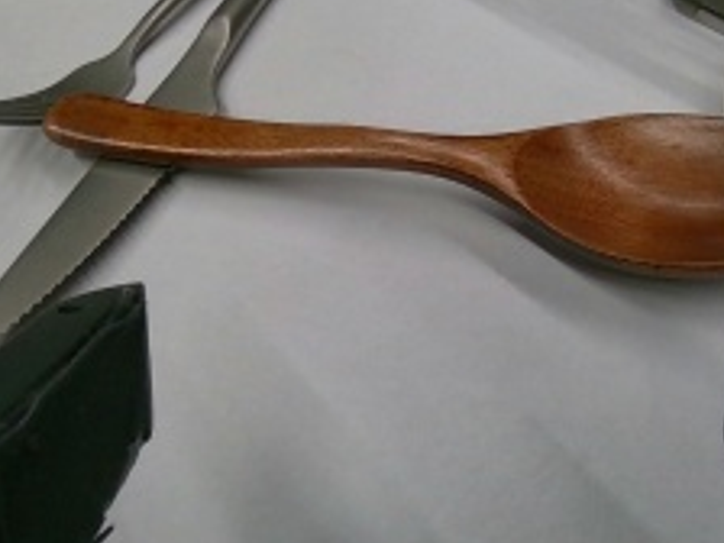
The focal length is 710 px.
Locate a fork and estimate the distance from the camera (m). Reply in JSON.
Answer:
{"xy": [121, 56], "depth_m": 0.212}

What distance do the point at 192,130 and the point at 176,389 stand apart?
6.5 centimetres

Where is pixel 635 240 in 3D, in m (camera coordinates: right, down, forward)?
(0.053, -0.006, 0.135)

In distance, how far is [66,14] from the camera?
23.4 cm

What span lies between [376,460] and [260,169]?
8.3 cm

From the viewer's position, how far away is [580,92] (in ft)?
0.601

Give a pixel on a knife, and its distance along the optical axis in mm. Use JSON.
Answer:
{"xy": [105, 202], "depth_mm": 167}

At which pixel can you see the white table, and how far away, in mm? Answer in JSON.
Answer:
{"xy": [363, 412], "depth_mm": 134}

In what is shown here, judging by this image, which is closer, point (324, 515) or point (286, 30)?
point (324, 515)

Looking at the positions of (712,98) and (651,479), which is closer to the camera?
(651,479)

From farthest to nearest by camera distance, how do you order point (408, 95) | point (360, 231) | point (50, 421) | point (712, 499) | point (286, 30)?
point (286, 30) → point (408, 95) → point (360, 231) → point (712, 499) → point (50, 421)

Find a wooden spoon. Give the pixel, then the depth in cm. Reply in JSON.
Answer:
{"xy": [492, 169], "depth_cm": 14.7}

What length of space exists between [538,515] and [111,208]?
115mm

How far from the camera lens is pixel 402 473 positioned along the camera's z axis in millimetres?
126

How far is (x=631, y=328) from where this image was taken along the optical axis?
0.139m

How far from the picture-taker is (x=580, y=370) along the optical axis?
5.29 inches

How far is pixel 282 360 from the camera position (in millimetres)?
142

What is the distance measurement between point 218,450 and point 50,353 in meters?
0.066

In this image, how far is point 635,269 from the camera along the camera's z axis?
0.443ft

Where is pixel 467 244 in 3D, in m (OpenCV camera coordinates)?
(0.023, -0.006, 0.156)

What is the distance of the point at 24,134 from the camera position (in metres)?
0.197
